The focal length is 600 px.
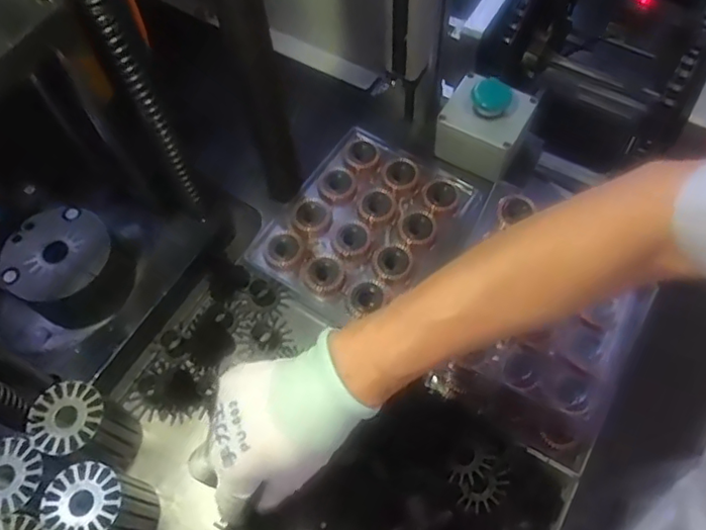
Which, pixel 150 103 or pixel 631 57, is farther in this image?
pixel 631 57

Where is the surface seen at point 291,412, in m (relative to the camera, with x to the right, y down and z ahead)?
(-0.039, 0.093, 0.383)

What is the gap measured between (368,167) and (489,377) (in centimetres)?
23.7

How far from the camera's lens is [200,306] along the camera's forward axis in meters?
0.556

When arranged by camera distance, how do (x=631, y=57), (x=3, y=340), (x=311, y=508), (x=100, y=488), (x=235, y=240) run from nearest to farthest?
(x=100, y=488) → (x=311, y=508) → (x=3, y=340) → (x=235, y=240) → (x=631, y=57)

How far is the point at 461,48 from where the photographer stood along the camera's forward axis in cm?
67.3

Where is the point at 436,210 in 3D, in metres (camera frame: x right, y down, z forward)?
(0.080, -0.051, 0.566)

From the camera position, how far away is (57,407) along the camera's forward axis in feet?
1.457

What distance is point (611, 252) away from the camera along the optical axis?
1.076ft

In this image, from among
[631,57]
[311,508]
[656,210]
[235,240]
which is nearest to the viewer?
[656,210]

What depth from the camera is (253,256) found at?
564 mm

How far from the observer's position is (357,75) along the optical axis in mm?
679

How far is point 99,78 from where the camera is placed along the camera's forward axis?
40.1 cm

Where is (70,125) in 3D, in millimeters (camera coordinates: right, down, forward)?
(-225, -111, 489)

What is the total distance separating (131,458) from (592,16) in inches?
32.90

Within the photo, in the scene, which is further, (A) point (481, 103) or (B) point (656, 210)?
(A) point (481, 103)

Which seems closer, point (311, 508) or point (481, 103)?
point (311, 508)

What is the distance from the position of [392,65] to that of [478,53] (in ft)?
0.552

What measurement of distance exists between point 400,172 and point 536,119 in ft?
1.294

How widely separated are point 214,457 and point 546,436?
0.285 metres

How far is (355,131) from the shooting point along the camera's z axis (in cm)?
61.6

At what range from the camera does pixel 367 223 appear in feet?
1.845

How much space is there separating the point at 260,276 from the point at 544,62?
42.6 centimetres
